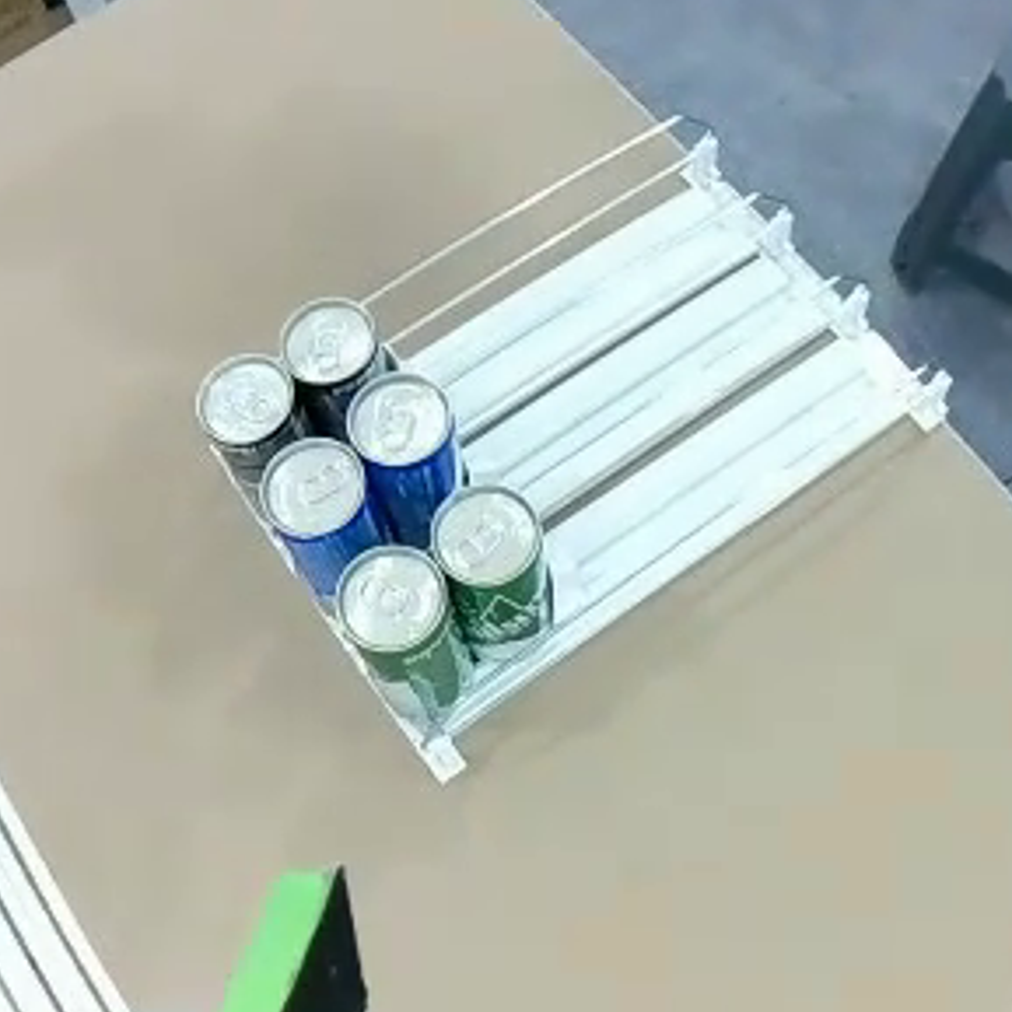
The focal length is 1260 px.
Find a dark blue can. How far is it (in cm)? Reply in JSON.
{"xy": [316, 509], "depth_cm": 58.3}
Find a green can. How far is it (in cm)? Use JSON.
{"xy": [488, 544], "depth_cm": 58.1}
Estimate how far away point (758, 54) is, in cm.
201.4
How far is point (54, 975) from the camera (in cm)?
75.1
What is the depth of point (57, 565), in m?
0.72
